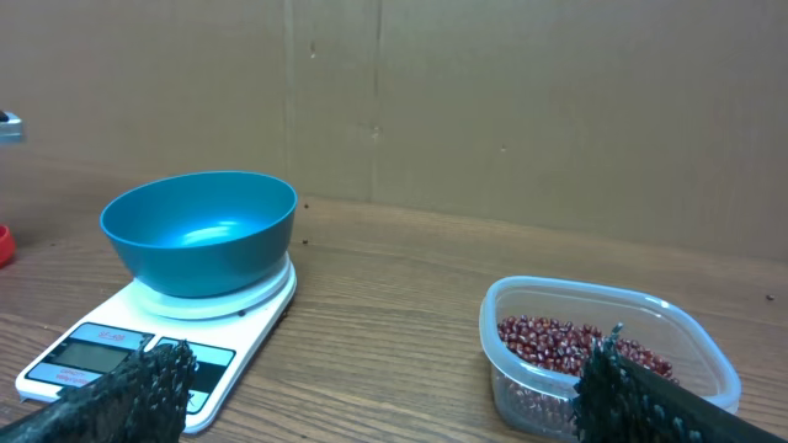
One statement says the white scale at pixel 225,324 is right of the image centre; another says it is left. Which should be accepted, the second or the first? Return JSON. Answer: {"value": "the second"}
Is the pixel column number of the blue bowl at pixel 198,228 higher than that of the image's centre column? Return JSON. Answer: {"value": "no"}
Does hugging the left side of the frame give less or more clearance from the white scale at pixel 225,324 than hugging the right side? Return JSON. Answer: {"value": "less"}
